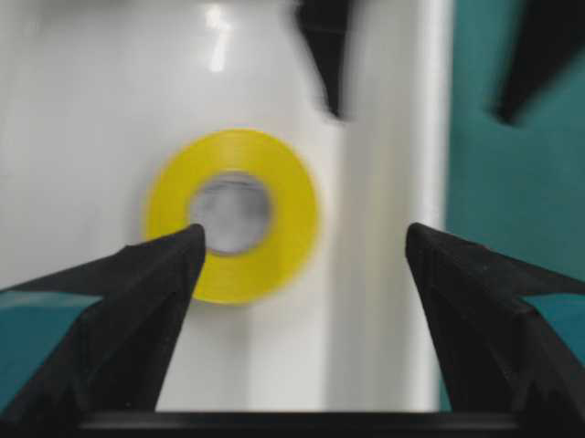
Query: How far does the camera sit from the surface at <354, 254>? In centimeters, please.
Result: Estimated at 24.8 cm.
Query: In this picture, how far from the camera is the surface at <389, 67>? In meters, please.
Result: The surface at <389, 67> sits about 0.249 m away.
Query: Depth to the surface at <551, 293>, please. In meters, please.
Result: It's 0.103 m away.
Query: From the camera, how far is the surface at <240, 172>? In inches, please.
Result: It's about 9.6 in away.
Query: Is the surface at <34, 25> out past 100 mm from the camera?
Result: yes
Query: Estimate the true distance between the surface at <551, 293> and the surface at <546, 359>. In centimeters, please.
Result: Approximately 2.0 cm.
